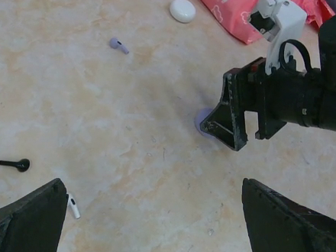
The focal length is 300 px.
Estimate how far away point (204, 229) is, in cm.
38.7
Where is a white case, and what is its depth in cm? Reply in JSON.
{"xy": [182, 10], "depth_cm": 53.4}
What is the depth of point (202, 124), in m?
0.418
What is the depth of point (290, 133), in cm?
51.8
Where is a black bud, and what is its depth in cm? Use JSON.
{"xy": [15, 165], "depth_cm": 33.4}
